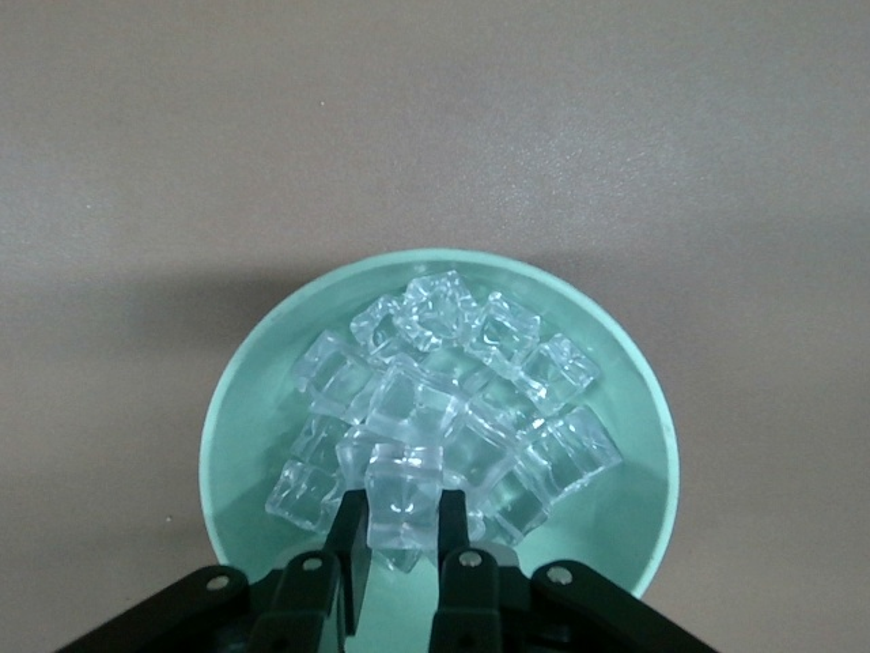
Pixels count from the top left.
true width of the ice at (558, 373) (centimetres): 2.3
